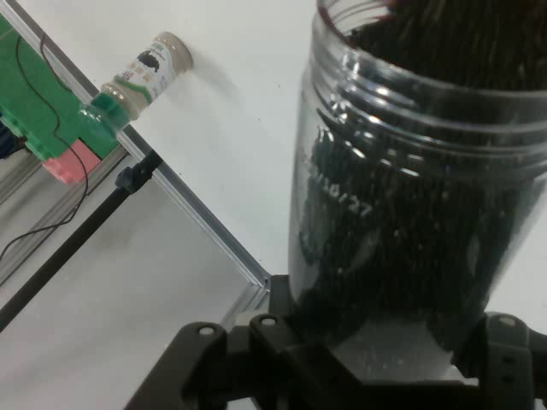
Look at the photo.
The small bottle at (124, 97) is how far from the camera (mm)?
428 millimetres or so.
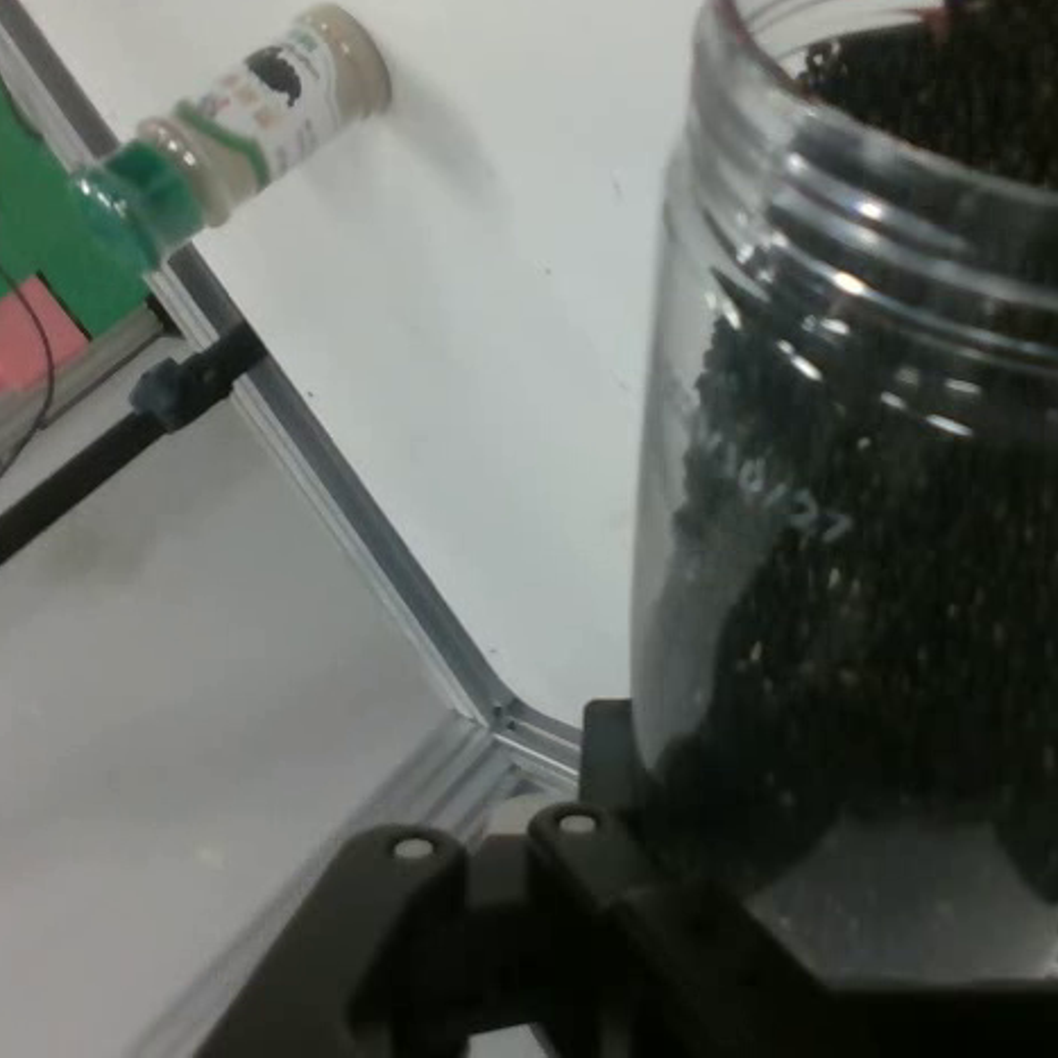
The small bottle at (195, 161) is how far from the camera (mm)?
420 millimetres or so.
